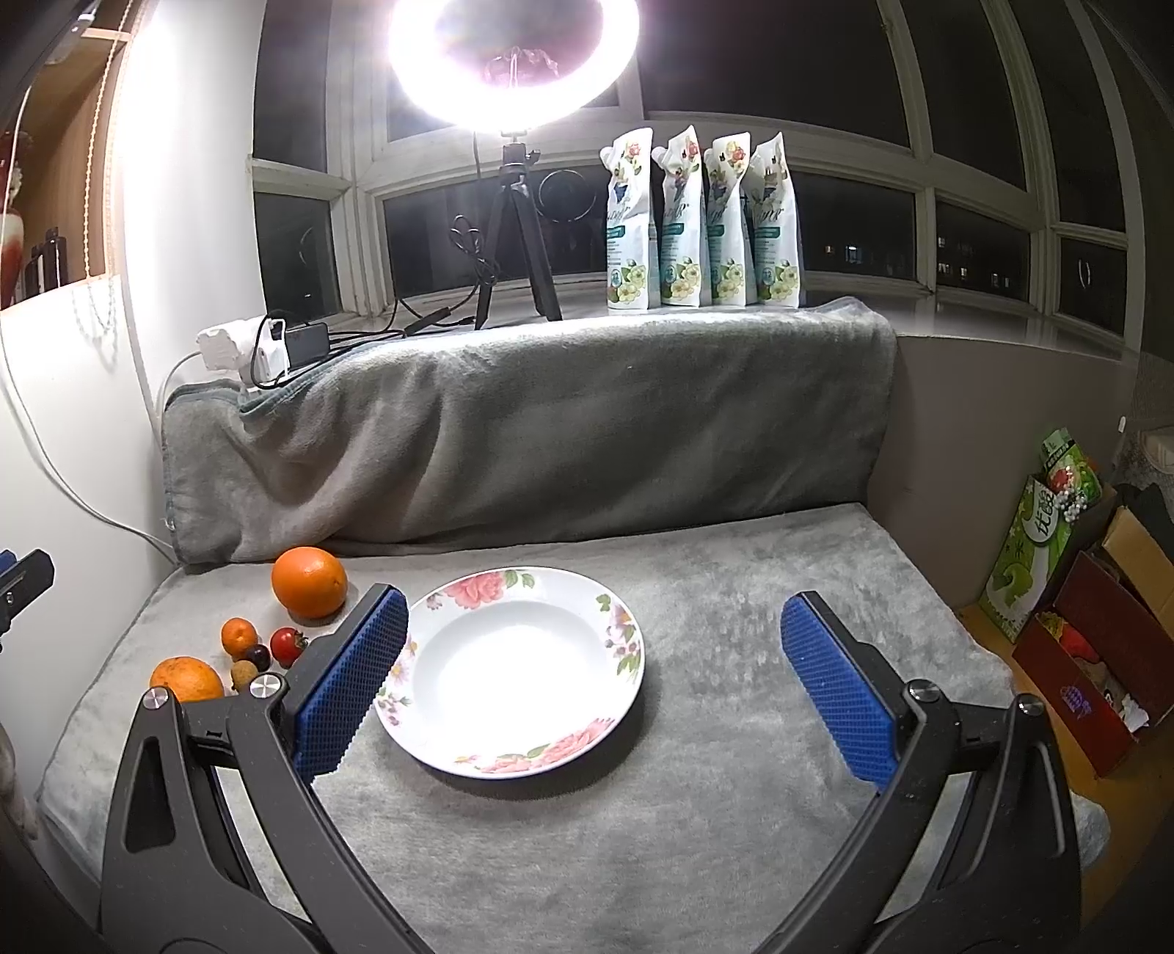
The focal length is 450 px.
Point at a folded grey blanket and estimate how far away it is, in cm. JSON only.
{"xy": [529, 426], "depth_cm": 37.9}
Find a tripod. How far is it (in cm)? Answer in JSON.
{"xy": [537, 255], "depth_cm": 41.7}
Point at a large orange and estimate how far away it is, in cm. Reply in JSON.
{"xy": [309, 582], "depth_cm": 31.9}
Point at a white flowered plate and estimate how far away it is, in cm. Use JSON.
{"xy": [514, 668], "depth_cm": 28.7}
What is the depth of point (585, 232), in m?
1.041
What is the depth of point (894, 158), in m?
0.856
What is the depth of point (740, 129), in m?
0.870
